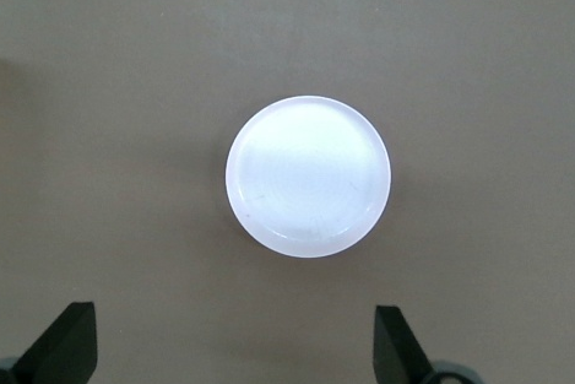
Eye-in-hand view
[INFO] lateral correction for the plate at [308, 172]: right
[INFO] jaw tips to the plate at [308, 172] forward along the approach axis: 38.1 cm
